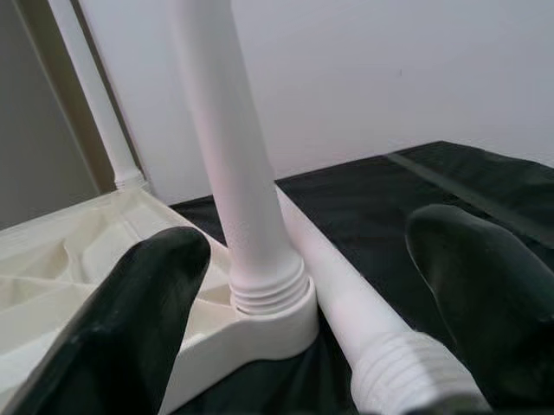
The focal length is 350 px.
Prompt: the depth at pixel (419, 156)? Report lengths in centimetres. Spell it out.
Response: fifty-seven centimetres

Prompt: Say which is more distant from the camera: pixel (280, 369) or pixel (415, 239).
Response: pixel (280, 369)

Prompt: Estimate depth: pixel (529, 281). Report lengths in centimetres. Spell it out.
Response: six centimetres

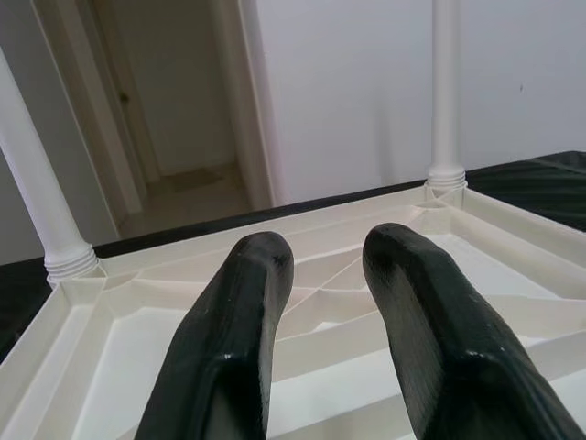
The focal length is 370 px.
Prompt: the depth at pixel (419, 192)? Report lengths in centimetres. Spell it out.
Response: forty-nine centimetres

Prompt: Say which is more distant from the camera: pixel (555, 266) or pixel (418, 241).
Response: pixel (555, 266)

Prompt: Estimate depth: pixel (35, 178). Report lengths in centimetres. Spell it out.
Response: thirty-five centimetres

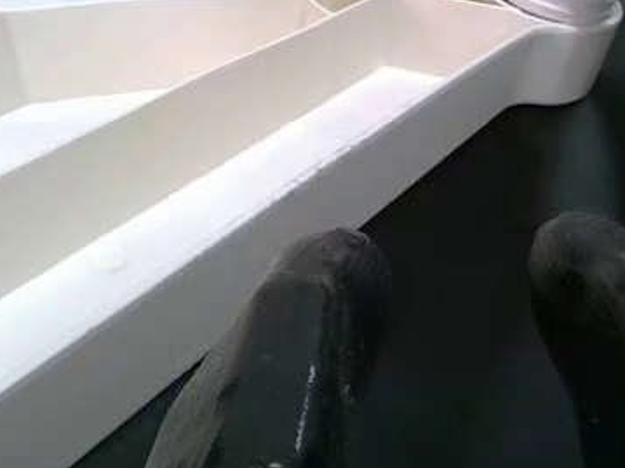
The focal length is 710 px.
Prompt: the depth at pixel (216, 96)? Report lengths in centimetres. Spell it out.
Response: nineteen centimetres

Prompt: Say which is more distant from the camera: pixel (33, 463) or pixel (40, 72).
Response: pixel (40, 72)

Prompt: Estimate depth: pixel (551, 106). Report lengths in centimetres. Spell it out.
Response: twenty-six centimetres

